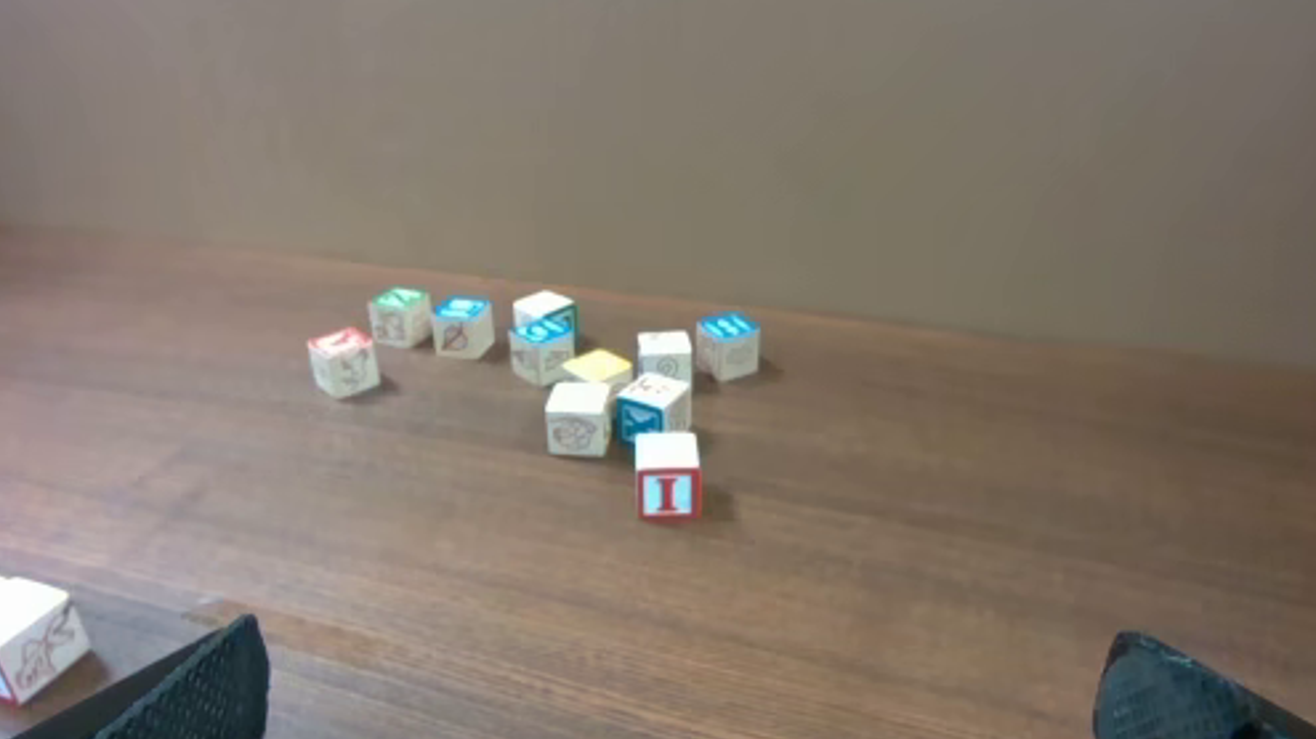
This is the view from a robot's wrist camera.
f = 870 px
The span of the pale apple-marked cube at column 580, row 400 from edge to edge is 4 centimetres.
The camera sees the pale apple-marked cube at column 580, row 400 at a depth of 46 centimetres.
